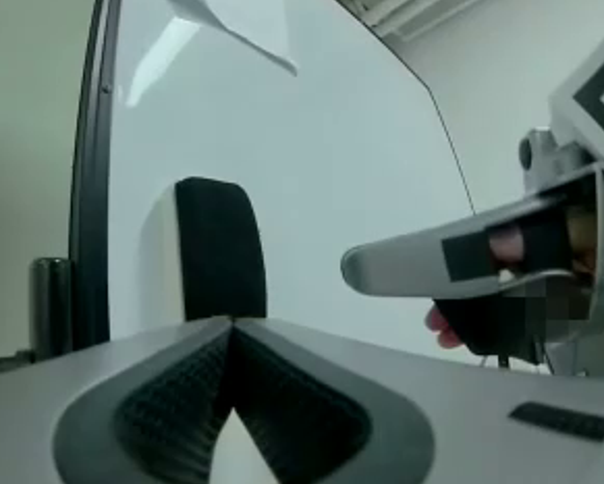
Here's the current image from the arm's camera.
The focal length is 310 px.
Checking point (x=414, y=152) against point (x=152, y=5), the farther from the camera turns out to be point (x=414, y=152).
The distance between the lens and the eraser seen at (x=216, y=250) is 18.1 centimeters.
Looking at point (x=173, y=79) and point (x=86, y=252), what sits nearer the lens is point (x=86, y=252).
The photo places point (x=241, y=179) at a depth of 25.8 centimeters.
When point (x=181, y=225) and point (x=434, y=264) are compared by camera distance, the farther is point (x=181, y=225).
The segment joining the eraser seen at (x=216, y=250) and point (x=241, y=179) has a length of 9.7 centimeters.
